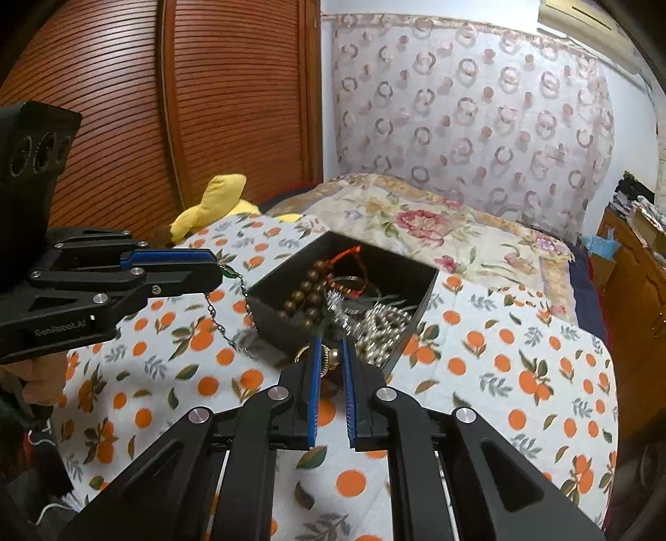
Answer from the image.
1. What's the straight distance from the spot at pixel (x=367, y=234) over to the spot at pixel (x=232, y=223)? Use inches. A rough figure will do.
Best guess: 24 in.
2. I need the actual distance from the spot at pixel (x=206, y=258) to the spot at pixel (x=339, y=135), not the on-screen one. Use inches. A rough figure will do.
Around 90 in.
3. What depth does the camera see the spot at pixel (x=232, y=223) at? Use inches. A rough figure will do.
The camera is 17 in from the spot at pixel (x=232, y=223).
